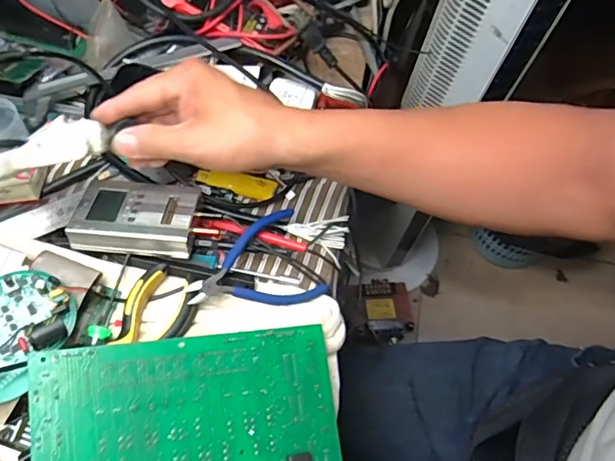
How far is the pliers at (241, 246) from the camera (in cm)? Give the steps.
Edges: (187, 288), (329, 288)
True size across the view ≈ 12.2 cm
Apparent size = 329 - 187 = 142 px
Focal length ≈ 500 px
Depth = focal length × true size / apparent size = 500 × 12.2 / 142 = 43.0 cm
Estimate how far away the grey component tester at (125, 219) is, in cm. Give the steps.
Edges: (65, 227), (191, 237)
True size across the view ≈ 11.2 cm
Apparent size = √((191 - 65)² + (237 - 227)²) = 126 px
Depth = focal length × true size / apparent size = 500 × 11.2 / 126 = 44.4 cm
